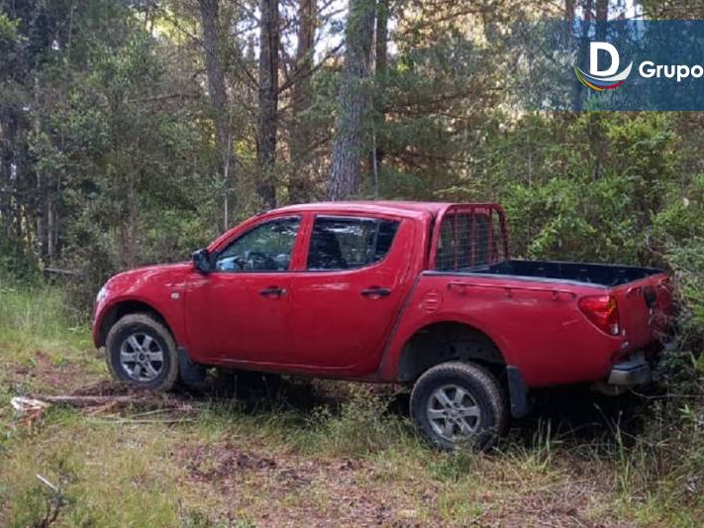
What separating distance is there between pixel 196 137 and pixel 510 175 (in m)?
5.26

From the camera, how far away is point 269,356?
256 inches

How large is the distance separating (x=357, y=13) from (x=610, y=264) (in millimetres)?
6186

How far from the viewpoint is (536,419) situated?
602 cm

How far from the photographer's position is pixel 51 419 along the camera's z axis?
637 centimetres

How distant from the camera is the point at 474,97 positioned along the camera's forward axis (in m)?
13.4

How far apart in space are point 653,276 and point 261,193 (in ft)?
27.1

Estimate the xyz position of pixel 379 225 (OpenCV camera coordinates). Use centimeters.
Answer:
(22, -30, 616)

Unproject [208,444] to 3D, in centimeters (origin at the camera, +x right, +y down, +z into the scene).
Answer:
(-109, 136, 600)

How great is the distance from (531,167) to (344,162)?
12.5 feet

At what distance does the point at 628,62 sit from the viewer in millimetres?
10119

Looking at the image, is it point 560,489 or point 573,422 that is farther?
point 573,422

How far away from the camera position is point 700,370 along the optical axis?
5.02 metres

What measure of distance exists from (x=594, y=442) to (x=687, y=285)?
4.23 ft

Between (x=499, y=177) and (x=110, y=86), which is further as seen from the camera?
(x=110, y=86)

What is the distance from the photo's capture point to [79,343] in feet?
31.8

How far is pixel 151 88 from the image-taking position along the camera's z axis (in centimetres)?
1154

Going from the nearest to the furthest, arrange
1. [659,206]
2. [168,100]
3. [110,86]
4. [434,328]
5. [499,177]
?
[434,328]
[659,206]
[499,177]
[110,86]
[168,100]

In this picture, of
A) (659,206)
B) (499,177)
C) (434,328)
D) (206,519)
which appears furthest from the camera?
(499,177)

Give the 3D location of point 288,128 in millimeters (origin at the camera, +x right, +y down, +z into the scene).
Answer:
(-1206, -2584, 15081)

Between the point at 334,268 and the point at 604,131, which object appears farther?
the point at 604,131

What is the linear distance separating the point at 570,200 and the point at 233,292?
3.19 metres

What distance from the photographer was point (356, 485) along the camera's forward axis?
5137 millimetres
